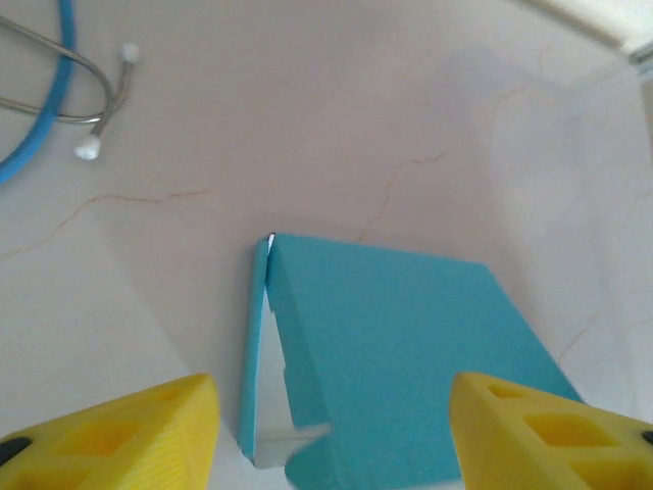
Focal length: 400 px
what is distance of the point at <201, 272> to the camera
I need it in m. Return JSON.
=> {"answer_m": 0.265}
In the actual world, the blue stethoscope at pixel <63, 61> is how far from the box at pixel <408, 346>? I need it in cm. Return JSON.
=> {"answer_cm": 26.8}
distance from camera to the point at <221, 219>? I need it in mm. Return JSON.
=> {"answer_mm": 277}
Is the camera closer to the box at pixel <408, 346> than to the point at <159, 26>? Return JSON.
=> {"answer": true}
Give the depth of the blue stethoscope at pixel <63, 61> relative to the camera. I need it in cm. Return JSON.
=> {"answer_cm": 24.2}
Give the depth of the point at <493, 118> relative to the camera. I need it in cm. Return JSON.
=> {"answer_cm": 43.5}
